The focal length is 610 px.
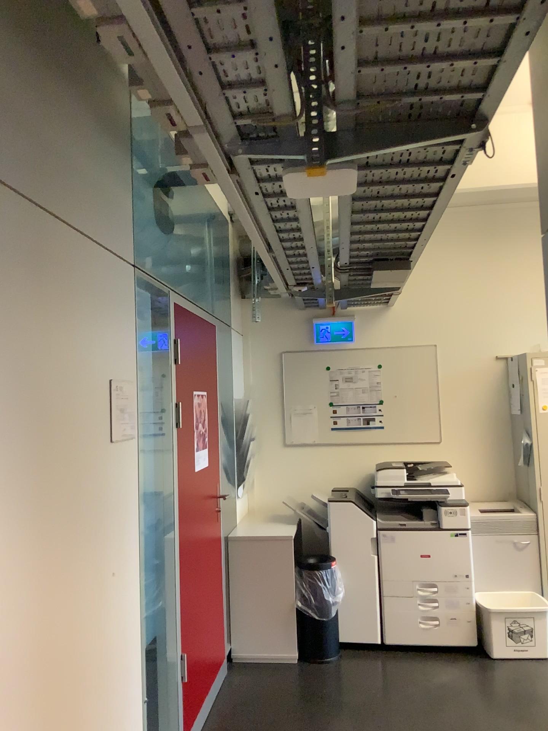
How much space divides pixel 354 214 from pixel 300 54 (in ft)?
3.62

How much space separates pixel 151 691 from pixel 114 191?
6.13 feet

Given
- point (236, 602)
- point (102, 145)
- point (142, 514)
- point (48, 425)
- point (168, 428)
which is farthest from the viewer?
point (236, 602)

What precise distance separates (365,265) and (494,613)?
2.29 metres

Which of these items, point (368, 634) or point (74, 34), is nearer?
point (74, 34)

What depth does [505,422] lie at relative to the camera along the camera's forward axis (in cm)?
458

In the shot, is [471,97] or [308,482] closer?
[471,97]

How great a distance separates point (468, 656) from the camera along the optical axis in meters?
3.73

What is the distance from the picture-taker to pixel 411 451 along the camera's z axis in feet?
15.2

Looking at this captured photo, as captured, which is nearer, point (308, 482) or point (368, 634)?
point (368, 634)

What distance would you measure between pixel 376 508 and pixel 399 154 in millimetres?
2857

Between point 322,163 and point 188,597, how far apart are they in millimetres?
2196

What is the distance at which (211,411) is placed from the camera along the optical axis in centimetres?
356

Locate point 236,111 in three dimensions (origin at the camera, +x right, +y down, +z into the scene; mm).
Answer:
(-90, -614, 1515)

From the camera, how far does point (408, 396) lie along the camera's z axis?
4.67 metres

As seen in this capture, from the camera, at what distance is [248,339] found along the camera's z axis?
190 inches

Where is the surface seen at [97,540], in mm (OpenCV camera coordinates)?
(-549, 569, 1898)

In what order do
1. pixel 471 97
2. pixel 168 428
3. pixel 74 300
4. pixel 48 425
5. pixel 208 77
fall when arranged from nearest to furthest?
pixel 208 77 < pixel 471 97 < pixel 48 425 < pixel 74 300 < pixel 168 428

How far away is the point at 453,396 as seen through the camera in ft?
15.2

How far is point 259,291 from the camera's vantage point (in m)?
4.79

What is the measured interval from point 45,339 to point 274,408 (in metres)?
3.25

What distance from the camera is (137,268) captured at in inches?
101

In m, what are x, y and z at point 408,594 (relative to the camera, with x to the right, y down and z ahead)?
(0.87, 1.52, 3.90)
